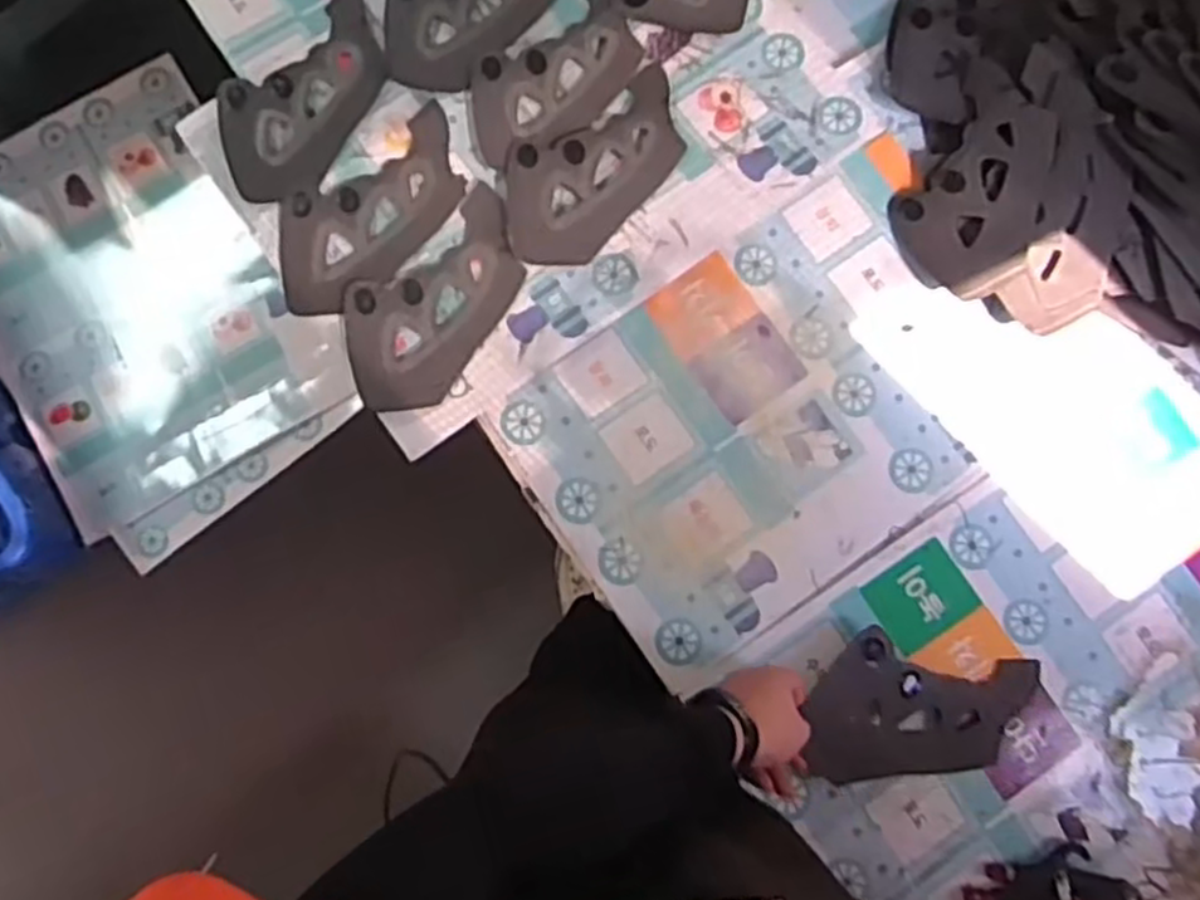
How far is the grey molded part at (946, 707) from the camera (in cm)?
83.5
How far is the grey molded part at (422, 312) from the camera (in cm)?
83.6
